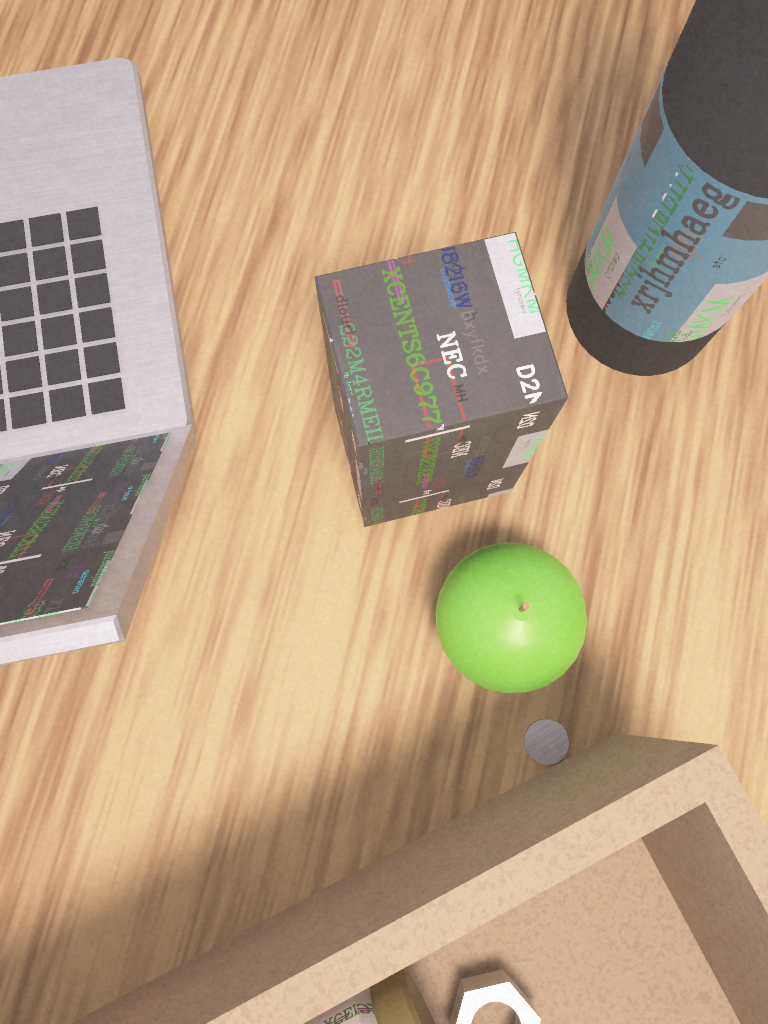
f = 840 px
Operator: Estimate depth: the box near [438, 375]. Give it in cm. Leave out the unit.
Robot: 28.3
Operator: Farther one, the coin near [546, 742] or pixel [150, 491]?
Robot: coin near [546, 742]
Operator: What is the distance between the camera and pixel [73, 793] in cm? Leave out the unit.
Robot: 37.4
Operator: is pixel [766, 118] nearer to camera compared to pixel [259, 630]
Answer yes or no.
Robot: Yes.
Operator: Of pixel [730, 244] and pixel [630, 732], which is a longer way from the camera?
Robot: pixel [630, 732]
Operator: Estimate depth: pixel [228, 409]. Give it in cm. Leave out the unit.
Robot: 41.6
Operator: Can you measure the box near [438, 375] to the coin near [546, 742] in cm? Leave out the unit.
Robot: 18.7
